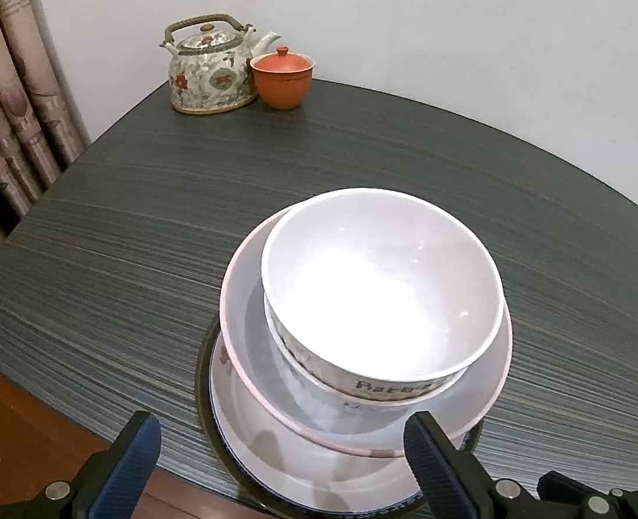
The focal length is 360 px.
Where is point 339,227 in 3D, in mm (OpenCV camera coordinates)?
(11, -18, 199)

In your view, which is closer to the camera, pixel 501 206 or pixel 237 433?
pixel 237 433

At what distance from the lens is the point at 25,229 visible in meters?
0.323

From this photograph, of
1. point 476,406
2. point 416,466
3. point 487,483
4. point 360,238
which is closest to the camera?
point 487,483

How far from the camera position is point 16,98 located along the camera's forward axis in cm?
52.8

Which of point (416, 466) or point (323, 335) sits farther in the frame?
point (323, 335)

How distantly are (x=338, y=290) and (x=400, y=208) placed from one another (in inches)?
2.29

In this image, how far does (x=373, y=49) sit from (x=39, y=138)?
756 millimetres

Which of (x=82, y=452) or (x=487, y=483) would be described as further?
(x=82, y=452)

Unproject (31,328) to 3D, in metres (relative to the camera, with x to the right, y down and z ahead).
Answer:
(-0.264, 0.053, 0.249)

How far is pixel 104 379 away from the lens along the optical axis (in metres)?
0.231

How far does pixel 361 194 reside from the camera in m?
0.197

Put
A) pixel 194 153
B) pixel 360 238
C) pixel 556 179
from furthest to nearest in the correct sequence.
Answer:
1. pixel 556 179
2. pixel 194 153
3. pixel 360 238

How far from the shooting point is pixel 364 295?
19.9cm

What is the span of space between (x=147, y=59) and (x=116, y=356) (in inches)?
24.57

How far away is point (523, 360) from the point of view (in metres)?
0.274

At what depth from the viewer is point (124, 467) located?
0.232 ft

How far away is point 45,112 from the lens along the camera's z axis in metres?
0.627

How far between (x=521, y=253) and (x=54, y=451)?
1003 mm

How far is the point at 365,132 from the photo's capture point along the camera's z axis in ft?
1.507

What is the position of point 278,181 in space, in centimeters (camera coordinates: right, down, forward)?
(-4.2, -8.4, 38.0)

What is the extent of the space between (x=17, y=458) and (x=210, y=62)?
979 millimetres

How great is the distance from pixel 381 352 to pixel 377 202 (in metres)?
0.082
